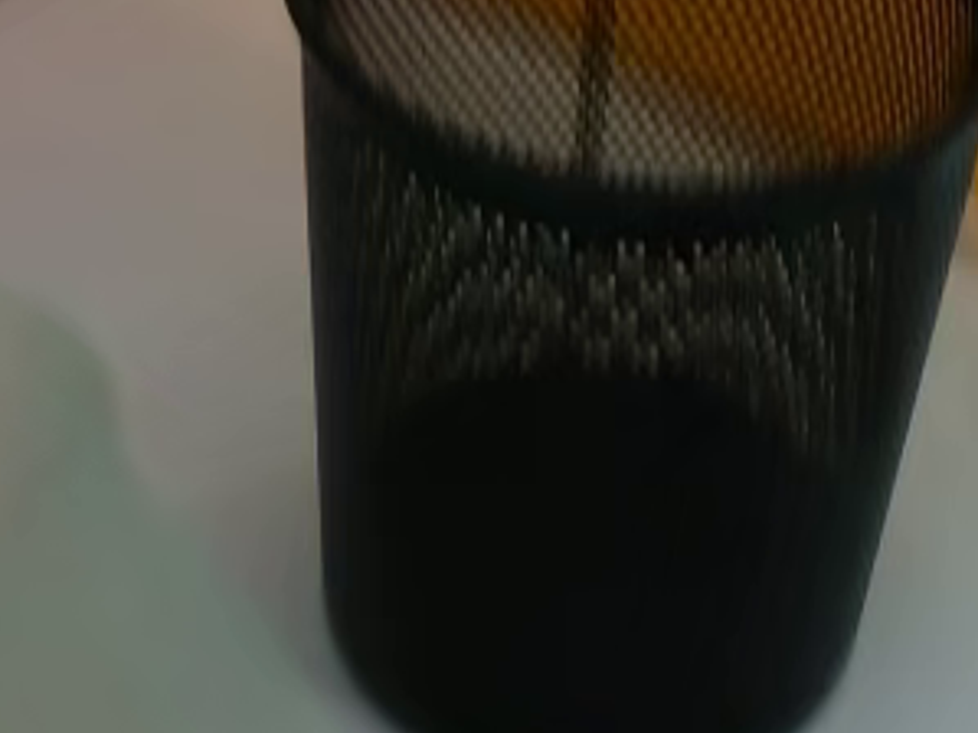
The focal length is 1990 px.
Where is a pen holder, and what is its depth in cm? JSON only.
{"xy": [619, 299], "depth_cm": 20.7}
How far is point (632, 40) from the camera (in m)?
0.27
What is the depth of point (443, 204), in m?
0.20
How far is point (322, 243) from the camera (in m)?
0.23
